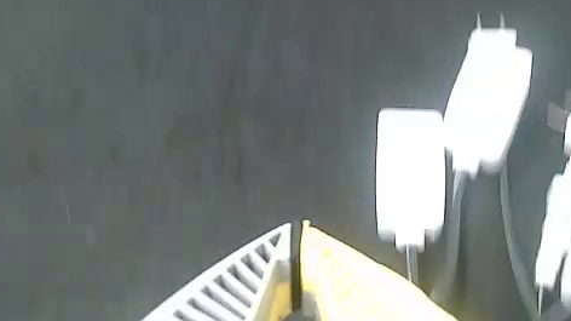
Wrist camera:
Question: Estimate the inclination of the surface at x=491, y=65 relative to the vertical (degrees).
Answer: 65

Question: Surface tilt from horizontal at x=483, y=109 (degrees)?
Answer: 10

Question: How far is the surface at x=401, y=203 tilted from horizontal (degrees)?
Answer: 11

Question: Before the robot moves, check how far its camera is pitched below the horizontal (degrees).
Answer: 59

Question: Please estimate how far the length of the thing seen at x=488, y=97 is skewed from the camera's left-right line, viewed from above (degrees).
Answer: 68

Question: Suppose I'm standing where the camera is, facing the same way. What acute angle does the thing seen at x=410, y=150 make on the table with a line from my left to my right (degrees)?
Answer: 81

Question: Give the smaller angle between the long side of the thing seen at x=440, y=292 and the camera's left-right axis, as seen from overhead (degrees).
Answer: 71

